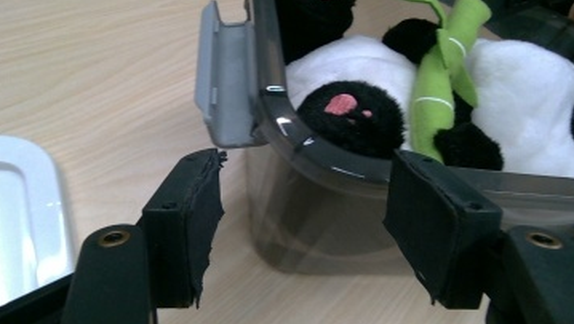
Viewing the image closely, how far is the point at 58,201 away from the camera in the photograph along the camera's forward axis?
198mm

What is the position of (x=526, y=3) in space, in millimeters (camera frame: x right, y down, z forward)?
(151, -100, 221)

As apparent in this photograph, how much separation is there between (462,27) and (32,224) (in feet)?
0.834

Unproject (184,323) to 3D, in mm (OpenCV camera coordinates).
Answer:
(-55, 87, 185)

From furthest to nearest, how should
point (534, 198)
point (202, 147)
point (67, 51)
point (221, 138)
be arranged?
point (67, 51), point (202, 147), point (221, 138), point (534, 198)

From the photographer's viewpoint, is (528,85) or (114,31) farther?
(114,31)

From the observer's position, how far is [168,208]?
70mm

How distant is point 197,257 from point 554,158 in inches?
7.18

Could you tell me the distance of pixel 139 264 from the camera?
5.8 centimetres

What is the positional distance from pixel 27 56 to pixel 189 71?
0.128 m

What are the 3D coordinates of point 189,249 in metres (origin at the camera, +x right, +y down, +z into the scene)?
(-0.021, 0.018, 0.072)

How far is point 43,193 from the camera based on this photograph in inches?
7.80

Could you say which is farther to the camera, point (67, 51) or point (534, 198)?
point (67, 51)

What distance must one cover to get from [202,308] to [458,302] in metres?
0.155

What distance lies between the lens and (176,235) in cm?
7.0

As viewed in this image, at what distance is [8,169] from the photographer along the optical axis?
20.5 cm

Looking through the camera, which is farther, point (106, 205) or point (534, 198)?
point (106, 205)

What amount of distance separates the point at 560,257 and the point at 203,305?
17.6 cm

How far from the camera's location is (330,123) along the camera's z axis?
157mm

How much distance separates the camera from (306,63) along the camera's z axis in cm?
18.3

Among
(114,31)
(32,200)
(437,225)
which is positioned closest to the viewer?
(437,225)

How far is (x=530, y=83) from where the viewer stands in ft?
0.570

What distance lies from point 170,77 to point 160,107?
39 millimetres
